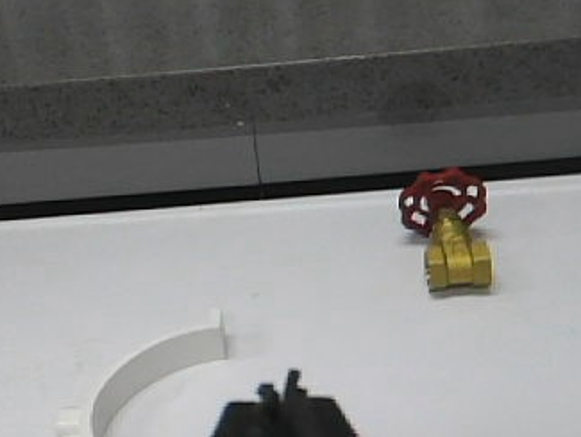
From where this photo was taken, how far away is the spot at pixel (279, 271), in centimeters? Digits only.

52.5

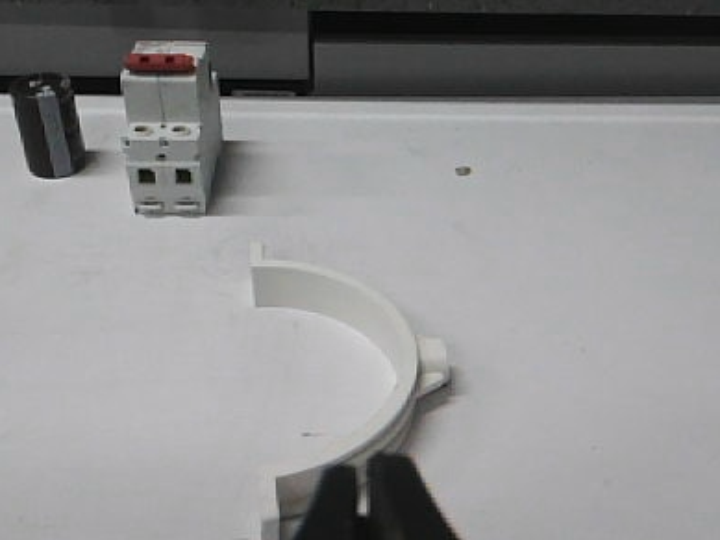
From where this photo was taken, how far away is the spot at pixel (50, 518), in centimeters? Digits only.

29.6

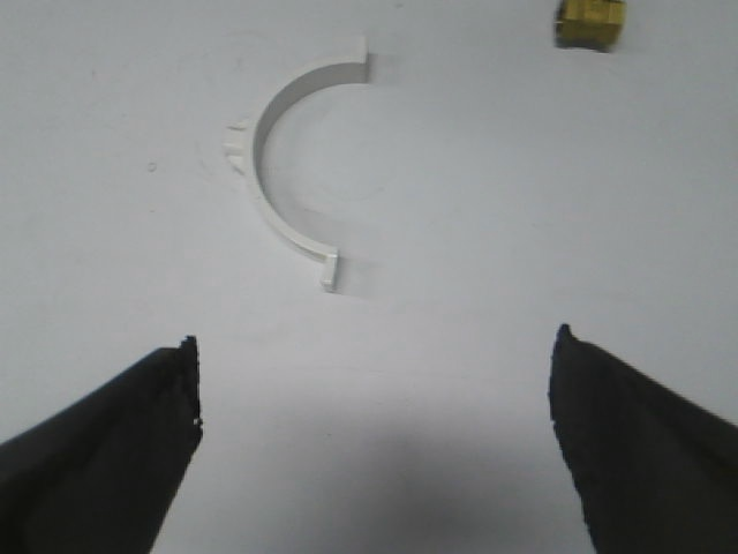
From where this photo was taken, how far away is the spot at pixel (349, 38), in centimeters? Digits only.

35.5

